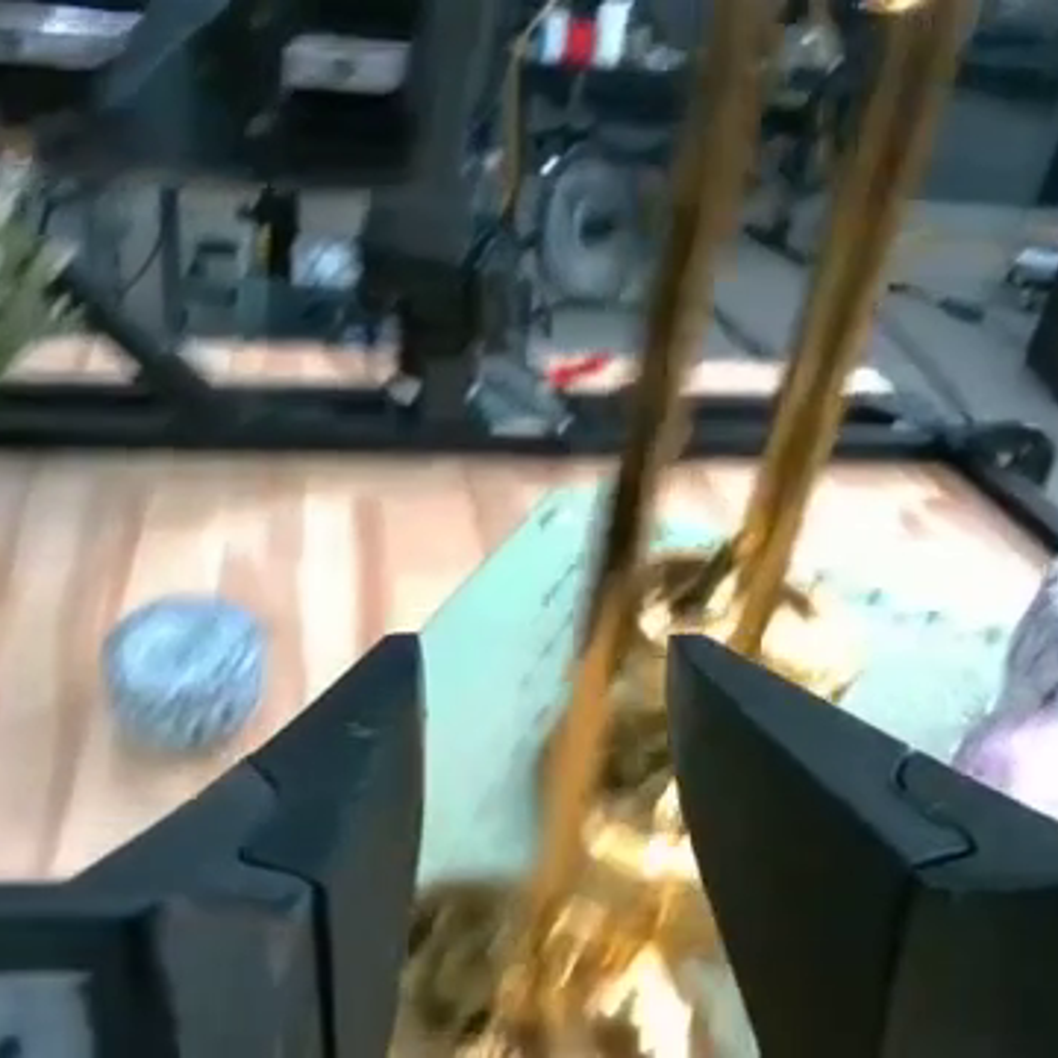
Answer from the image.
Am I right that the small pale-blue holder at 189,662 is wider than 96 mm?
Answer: No.
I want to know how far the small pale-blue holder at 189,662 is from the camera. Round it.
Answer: 37 cm.
